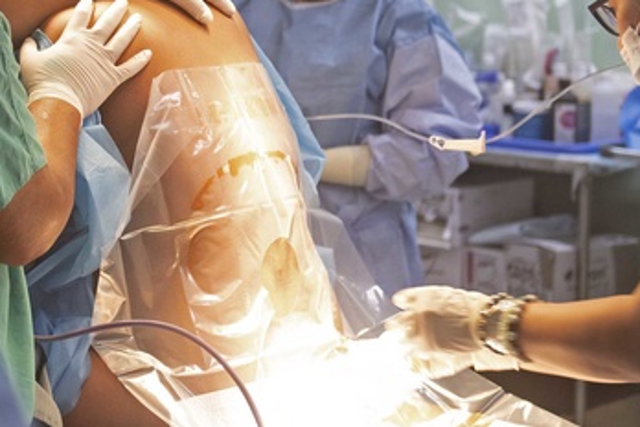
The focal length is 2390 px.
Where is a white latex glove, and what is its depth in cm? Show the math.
Location: (442, 330)
Opposite edges: (390, 299), (515, 369)
Apparent span = √((515 − 390)² + (369 − 299)²) = 143 px
True span ≈ 17.2 cm
Depth = focal length × true span / apparent span = 2390 × 17.2 / 143 = 287.5 cm
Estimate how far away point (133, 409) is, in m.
2.964
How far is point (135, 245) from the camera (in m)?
3.065
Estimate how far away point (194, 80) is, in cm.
314.8
